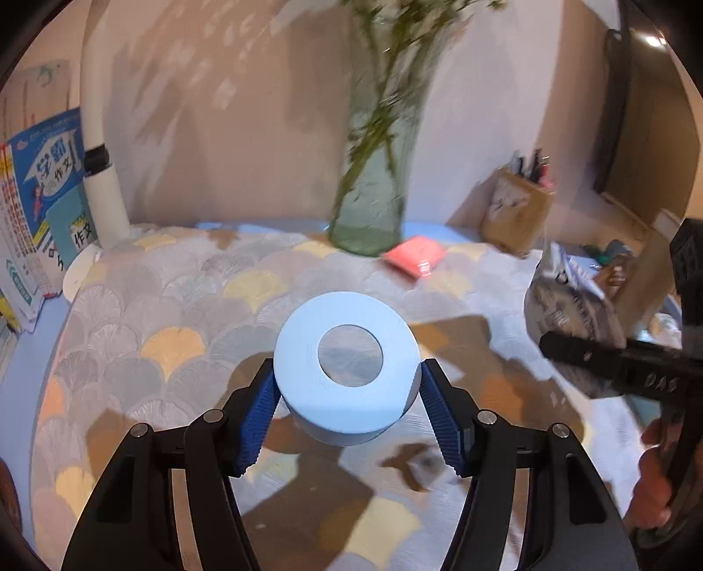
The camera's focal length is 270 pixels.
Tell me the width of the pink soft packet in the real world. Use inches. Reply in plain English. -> In reality, the pink soft packet is 1.6 inches wide.
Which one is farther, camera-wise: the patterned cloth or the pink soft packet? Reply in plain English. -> Looking at the patterned cloth and the pink soft packet, the one further back is the pink soft packet.
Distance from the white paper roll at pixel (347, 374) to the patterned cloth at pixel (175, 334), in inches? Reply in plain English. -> distance from the patterned cloth to the white paper roll is roughly 5.3 inches
